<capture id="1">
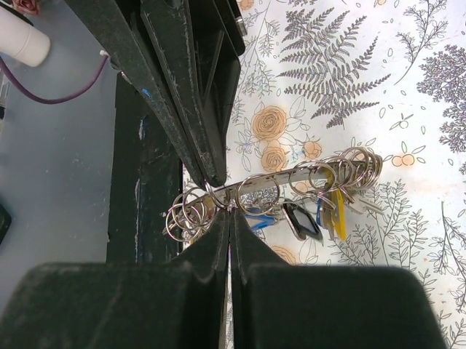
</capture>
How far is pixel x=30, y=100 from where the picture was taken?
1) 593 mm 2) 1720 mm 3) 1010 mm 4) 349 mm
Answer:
1) 593 mm
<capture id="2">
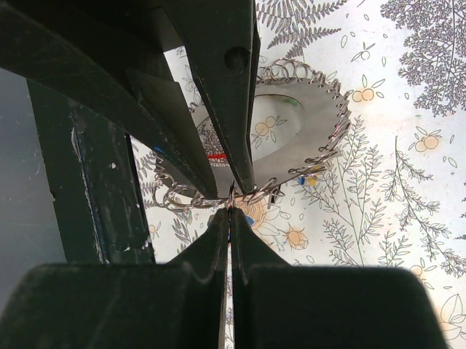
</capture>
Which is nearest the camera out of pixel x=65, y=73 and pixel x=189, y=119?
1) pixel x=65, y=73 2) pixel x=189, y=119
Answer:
1) pixel x=65, y=73
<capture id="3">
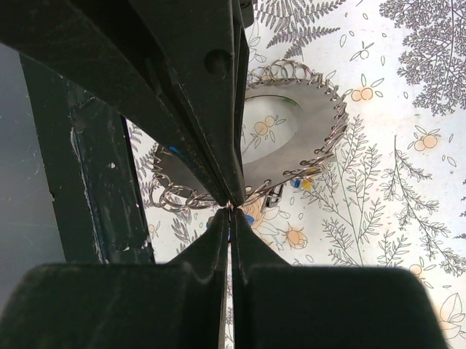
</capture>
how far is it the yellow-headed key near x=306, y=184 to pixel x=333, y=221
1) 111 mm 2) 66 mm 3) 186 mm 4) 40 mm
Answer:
4) 40 mm
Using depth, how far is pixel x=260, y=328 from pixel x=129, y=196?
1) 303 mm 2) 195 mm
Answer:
1) 303 mm
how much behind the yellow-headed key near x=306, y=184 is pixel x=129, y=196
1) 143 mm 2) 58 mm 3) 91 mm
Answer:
2) 58 mm
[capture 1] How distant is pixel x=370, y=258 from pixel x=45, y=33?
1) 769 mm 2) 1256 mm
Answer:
1) 769 mm
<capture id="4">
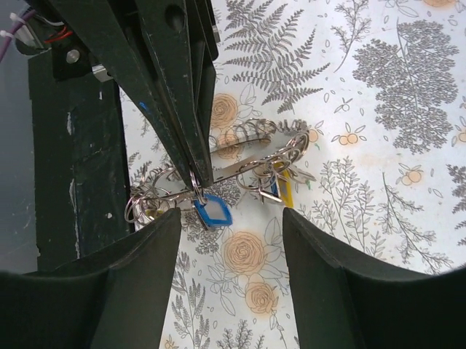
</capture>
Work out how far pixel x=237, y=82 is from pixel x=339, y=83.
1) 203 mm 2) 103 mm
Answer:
2) 103 mm
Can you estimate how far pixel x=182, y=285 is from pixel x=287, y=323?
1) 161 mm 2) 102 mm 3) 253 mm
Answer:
2) 102 mm
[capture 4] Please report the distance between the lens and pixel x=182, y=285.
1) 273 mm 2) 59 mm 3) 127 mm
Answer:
1) 273 mm
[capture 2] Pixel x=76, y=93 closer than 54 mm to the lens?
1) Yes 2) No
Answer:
2) No
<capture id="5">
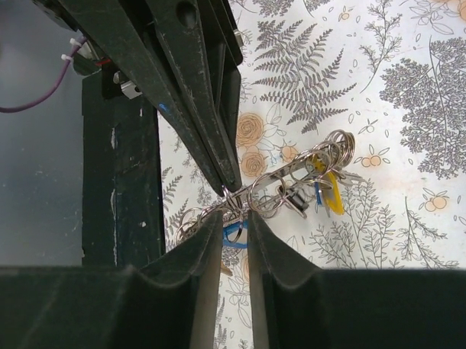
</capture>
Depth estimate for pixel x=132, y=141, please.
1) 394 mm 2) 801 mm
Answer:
1) 394 mm
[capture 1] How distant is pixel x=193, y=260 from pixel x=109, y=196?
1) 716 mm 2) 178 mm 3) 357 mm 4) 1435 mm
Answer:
3) 357 mm
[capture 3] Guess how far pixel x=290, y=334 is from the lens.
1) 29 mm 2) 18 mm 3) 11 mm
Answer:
1) 29 mm
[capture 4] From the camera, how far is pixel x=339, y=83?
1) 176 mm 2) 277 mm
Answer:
2) 277 mm
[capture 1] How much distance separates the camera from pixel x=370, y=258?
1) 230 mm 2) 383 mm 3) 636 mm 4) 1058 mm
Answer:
1) 230 mm
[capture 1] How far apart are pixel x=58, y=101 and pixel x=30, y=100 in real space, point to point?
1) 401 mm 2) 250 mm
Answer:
2) 250 mm
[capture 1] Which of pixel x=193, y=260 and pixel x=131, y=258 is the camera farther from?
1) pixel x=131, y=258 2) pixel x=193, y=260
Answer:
1) pixel x=131, y=258
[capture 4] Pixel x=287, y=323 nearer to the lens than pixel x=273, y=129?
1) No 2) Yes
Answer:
2) Yes
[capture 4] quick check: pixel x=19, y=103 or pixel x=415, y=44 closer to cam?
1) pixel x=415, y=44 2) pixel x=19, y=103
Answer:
1) pixel x=415, y=44
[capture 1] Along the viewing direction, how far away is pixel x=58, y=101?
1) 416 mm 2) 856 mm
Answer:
1) 416 mm
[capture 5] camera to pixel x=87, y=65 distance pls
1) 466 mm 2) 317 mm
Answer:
1) 466 mm
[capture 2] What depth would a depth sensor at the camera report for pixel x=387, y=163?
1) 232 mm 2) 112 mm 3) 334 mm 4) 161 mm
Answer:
1) 232 mm
